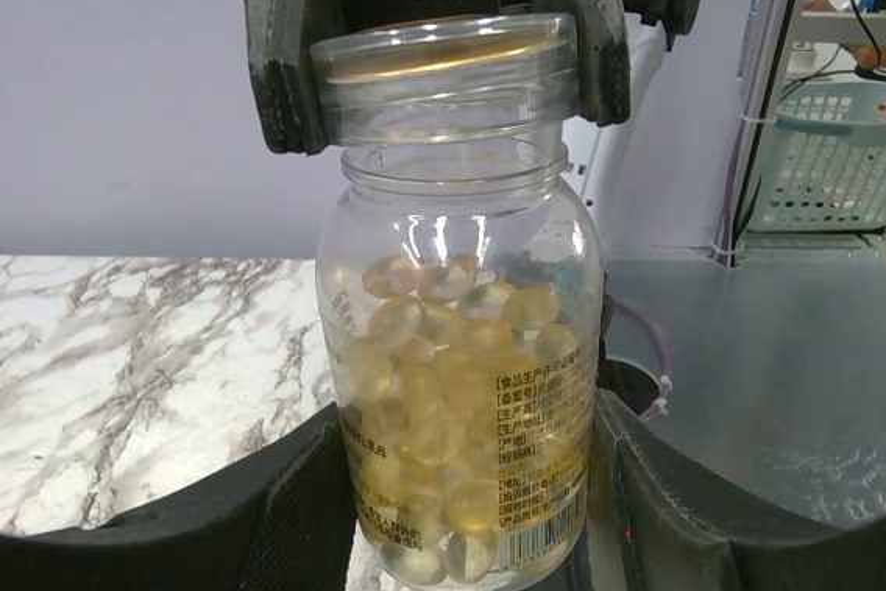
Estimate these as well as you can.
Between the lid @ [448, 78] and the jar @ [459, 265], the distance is 2.7 centimeters.
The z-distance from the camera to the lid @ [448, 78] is 7.9 centimeters.
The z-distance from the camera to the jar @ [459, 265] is 9.2 centimeters.
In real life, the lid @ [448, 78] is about 3.6 centimeters long.
